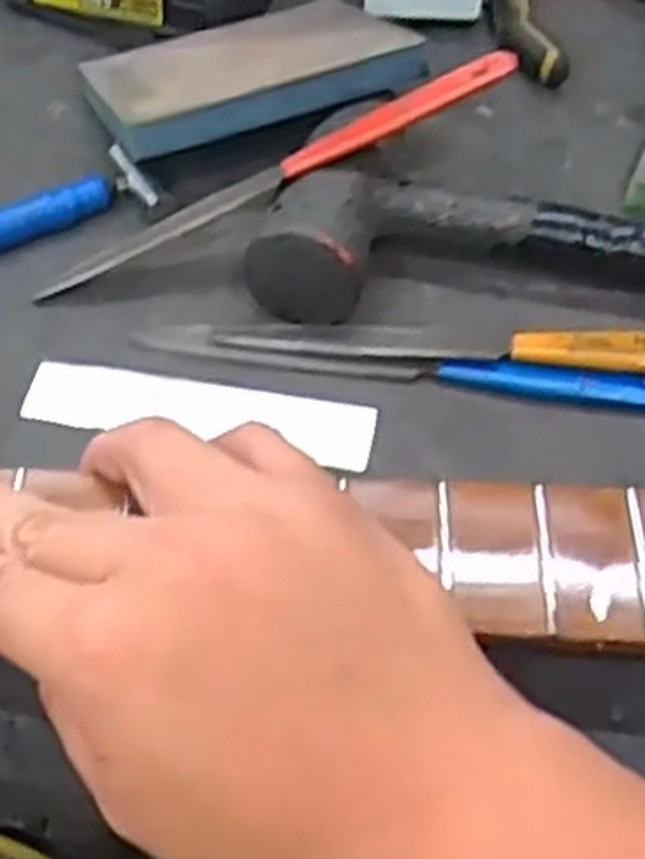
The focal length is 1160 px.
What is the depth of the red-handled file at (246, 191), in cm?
41.6
